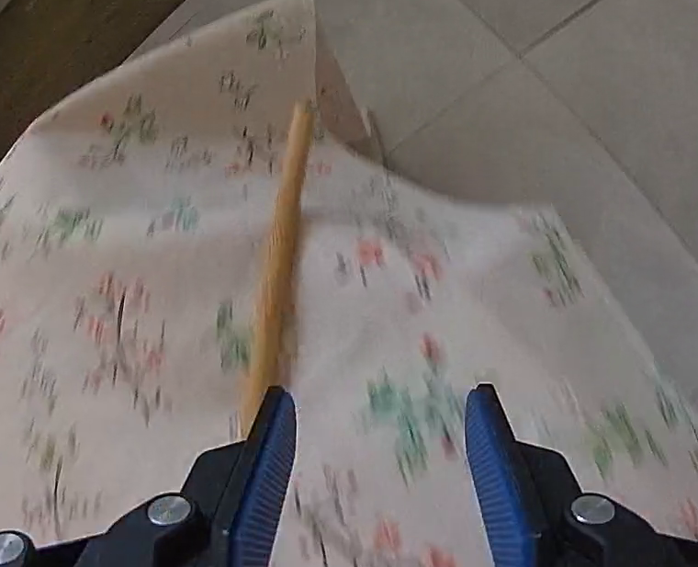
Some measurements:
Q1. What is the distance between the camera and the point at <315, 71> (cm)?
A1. 29.7

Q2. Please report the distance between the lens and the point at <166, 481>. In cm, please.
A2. 19.5

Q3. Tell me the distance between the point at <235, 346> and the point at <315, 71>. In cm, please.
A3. 17.7

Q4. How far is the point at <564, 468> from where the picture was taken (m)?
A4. 0.089

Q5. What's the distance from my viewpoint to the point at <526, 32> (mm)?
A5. 431

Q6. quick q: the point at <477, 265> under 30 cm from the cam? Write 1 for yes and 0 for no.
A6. 1

